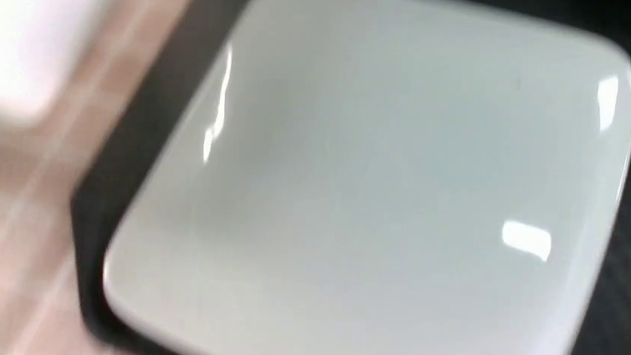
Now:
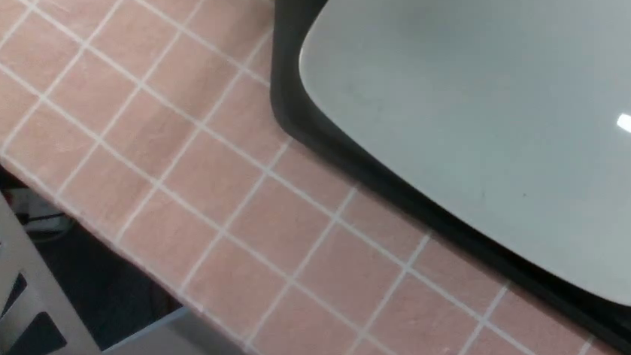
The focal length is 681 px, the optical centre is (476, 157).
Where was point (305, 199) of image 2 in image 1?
out of view
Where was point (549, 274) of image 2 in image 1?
out of view
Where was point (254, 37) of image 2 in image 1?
[56, 265]
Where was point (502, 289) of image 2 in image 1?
out of view
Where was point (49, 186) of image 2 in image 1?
out of view
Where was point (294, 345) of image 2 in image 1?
out of view
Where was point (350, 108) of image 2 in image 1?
[165, 314]
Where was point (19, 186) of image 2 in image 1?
out of view
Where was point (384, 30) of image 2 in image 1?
[190, 227]
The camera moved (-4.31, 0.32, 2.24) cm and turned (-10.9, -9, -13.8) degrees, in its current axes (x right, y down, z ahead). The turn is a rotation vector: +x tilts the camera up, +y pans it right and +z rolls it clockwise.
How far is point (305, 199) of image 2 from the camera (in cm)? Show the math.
In image 1: out of view, so can't triangulate
Depth ≈ 36.8 cm
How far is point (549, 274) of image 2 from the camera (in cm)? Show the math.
In image 1: out of view, so can't triangulate
Depth ≈ 33.2 cm
